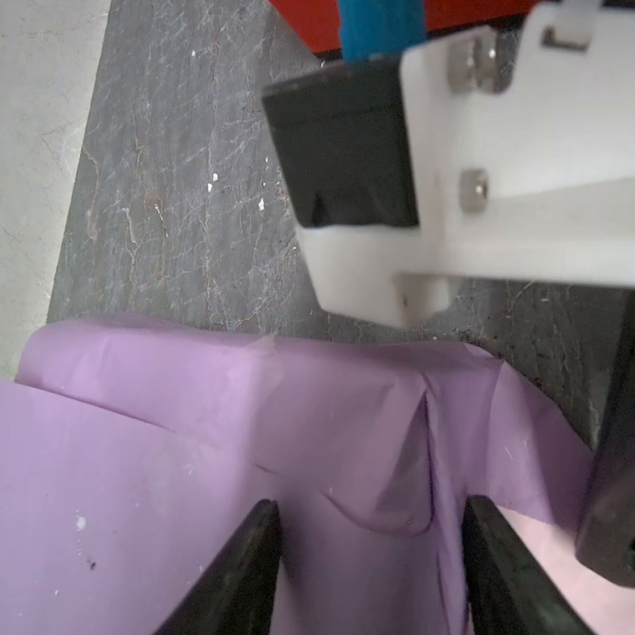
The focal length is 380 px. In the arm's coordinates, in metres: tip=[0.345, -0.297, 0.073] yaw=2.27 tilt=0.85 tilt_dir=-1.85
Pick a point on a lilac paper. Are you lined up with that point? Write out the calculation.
Lilac paper: pixel (152, 424)
Where the gripper would land if it went straight down: (369, 529)
Error right in the picture: about -0.073 m
Error up in the picture: about 0.022 m
Picture right, in the arm's axes = (cos(yaw), sin(yaw)) = (cos(2.27), sin(2.27)) = (-0.644, 0.765)
Picture up, in the arm's axes = (-sin(yaw), cos(yaw)) = (-0.765, -0.644)
Move = error right * picture right + error up * picture up = -0.073 * (-0.644, 0.765) + 0.022 * (-0.765, -0.644) = (0.030, -0.070) m
Target = tip + move = (0.345, -0.297) + (0.030, -0.070) = (0.375, -0.367) m
Distance to move = sqrt(0.030^2 + (-0.070)^2) = 0.076 m
Lined up (within 0.02 m)? 0.076 >= 0.02, so no
